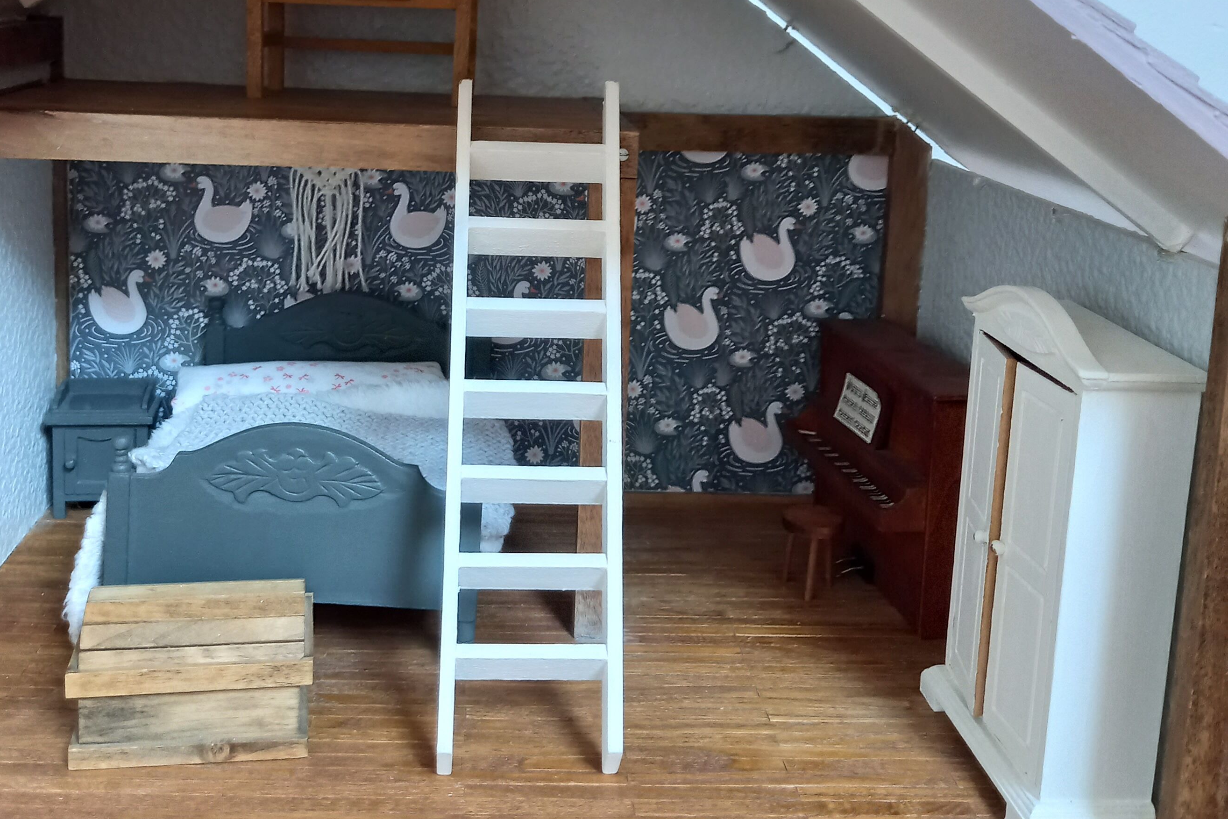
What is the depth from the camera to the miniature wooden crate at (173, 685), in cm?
48.6
